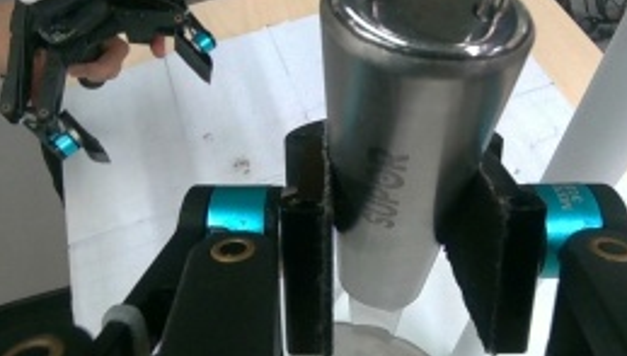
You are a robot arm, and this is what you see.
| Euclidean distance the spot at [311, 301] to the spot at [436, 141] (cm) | 3.4 |
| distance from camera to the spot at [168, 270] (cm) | 7.8 |
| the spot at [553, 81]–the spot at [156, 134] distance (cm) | 42.2 |
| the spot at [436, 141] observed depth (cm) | 7.6 |
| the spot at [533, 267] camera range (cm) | 8.3 |
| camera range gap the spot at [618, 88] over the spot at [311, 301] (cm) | 2.3 |
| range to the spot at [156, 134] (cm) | 54.5 |
